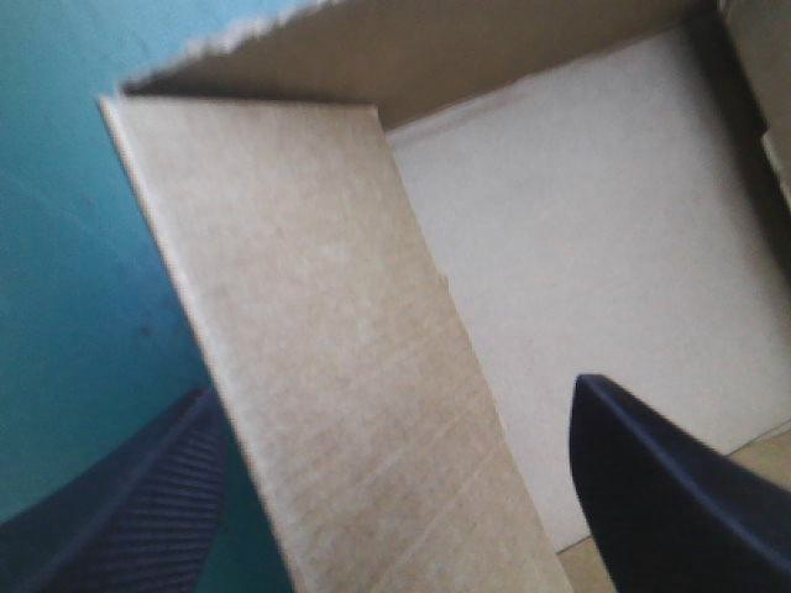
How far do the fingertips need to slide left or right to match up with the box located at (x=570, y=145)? 7.1 centimetres to the right.
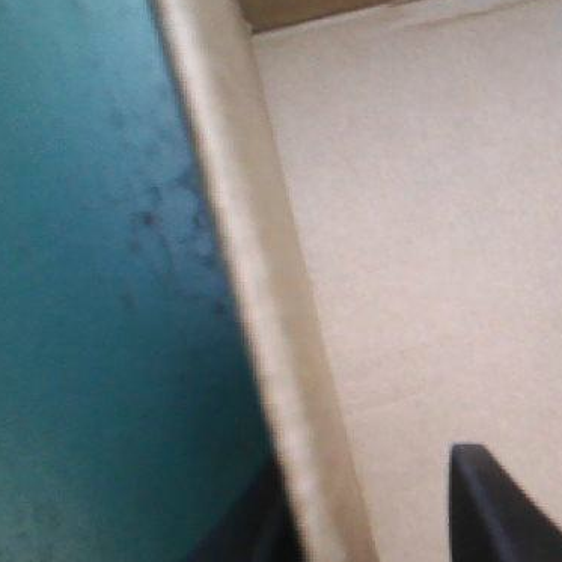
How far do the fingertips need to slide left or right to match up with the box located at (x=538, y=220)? 3.6 centimetres to the right.
